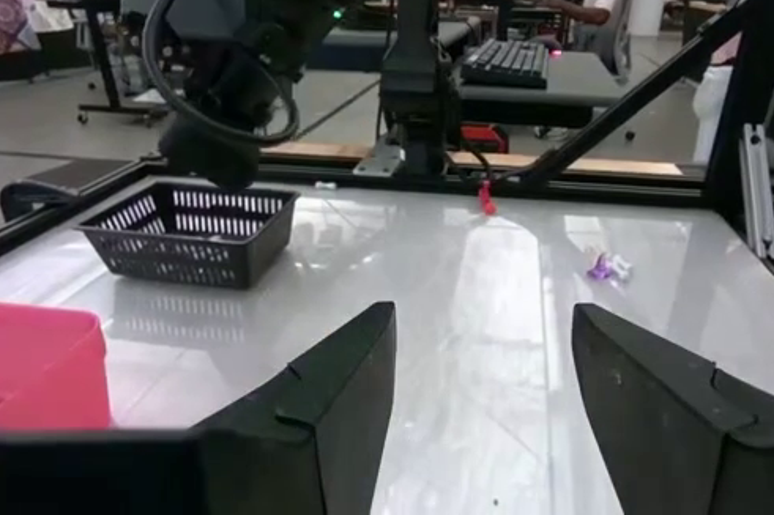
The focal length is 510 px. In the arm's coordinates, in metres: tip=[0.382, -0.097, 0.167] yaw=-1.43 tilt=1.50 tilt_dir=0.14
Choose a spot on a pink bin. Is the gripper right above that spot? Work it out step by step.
Pink bin: pixel (19, 351)
Where the gripper would land: below the image
Gap right in the image ≈ -0.252 m
Gap up in the image ≈ 0.152 m
Image right, in the arm's axes = (cos(yaw), sin(yaw)) = (cos(-1.43), sin(-1.43)) = (0.140, -0.990)
Image up, in the arm's axes = (-sin(yaw), cos(yaw)) = (0.990, 0.140)
Move = gap right * image right + gap up * image up = -0.252 * (0.140, -0.990) + 0.152 * (0.990, 0.140) = (0.115, 0.271) m
Goal = tip + move = (0.382, -0.097) + (0.115, 0.271) = (0.497, 0.174) m
Length of the move = sqrt(0.115^2 + 0.271^2) = 0.294 m
Lined up (within 0.02 m)? 0.294 >= 0.02, so no
